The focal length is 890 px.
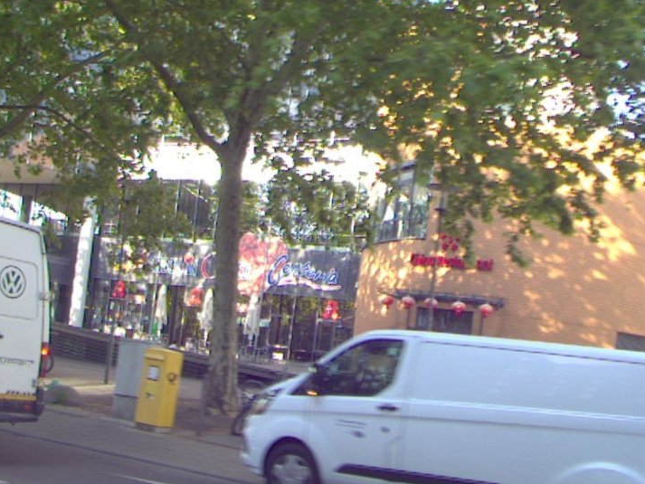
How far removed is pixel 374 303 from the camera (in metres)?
40.5

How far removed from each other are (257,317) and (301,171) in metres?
23.8

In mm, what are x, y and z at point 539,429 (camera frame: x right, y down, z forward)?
(1962, 1623, 7926)

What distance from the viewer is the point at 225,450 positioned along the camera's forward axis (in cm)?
1319

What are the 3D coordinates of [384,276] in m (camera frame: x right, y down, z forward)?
(2.77, 1.51, 40.05)

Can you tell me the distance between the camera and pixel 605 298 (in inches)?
1455

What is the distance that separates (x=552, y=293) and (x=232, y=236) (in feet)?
70.4

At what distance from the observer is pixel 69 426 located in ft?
46.2

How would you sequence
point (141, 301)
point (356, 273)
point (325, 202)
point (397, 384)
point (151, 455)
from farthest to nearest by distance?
point (141, 301)
point (356, 273)
point (325, 202)
point (151, 455)
point (397, 384)

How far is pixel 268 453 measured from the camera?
9497 mm

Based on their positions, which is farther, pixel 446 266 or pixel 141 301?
pixel 141 301

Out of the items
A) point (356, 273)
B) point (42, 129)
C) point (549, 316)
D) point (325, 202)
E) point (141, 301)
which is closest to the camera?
point (325, 202)

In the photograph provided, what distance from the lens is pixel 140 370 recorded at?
609 inches

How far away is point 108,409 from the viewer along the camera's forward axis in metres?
17.4

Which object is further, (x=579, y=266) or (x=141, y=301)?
(x=141, y=301)

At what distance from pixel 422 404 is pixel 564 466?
149 cm

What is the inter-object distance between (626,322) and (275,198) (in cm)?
2217

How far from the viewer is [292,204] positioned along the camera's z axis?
22.4 metres

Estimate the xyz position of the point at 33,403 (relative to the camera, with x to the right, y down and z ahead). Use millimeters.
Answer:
(-3142, 1687, 9570)

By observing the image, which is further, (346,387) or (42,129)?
(42,129)

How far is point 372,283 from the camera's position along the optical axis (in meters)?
41.2

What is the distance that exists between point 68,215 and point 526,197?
16.3 metres

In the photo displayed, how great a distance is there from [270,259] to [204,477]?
38.5 m
